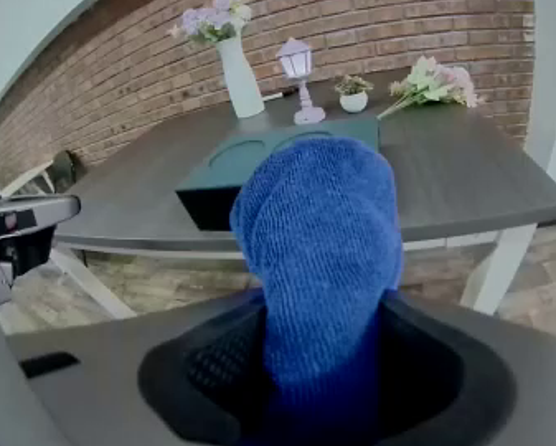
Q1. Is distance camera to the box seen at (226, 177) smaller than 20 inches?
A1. yes

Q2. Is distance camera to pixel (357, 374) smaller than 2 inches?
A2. no

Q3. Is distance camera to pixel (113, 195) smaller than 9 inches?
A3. no

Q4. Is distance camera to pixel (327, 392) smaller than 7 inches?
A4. yes

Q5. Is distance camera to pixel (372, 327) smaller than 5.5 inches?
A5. yes

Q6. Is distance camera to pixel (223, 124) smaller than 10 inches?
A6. no

